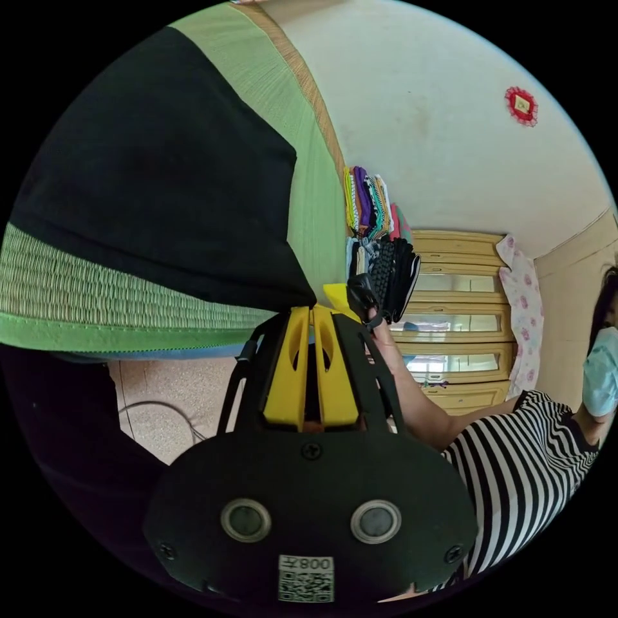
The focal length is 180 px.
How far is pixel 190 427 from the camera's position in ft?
2.272

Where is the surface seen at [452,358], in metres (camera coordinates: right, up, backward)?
(1.407, -0.433, -1.492)

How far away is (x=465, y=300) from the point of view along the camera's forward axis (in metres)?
1.446

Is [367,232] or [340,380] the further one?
[367,232]

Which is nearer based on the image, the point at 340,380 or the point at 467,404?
the point at 340,380

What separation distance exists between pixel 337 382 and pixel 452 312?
196.0 cm

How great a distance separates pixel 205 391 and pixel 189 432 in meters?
0.242

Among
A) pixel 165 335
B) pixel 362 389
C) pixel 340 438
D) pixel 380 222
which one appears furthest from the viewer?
pixel 380 222

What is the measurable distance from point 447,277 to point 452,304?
281 millimetres

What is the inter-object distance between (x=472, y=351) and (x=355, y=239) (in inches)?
66.11

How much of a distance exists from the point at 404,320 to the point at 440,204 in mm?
1131

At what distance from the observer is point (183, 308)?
0.132 m

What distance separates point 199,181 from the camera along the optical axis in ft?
0.371

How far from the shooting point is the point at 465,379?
1.380m

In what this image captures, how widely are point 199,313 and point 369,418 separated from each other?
0.515 ft

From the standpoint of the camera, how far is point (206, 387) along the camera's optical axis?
2.674 ft

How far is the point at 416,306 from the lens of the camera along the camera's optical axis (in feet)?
5.236

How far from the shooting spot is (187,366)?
716 millimetres

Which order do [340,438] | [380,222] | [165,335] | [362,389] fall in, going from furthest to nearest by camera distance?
[380,222], [165,335], [362,389], [340,438]

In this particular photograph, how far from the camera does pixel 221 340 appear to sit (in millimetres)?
172

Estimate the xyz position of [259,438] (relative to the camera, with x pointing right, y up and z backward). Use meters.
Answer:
(-0.017, -0.040, -0.050)

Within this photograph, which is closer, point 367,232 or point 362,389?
point 362,389

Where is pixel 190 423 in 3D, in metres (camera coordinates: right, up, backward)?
(-0.610, -0.535, -0.696)
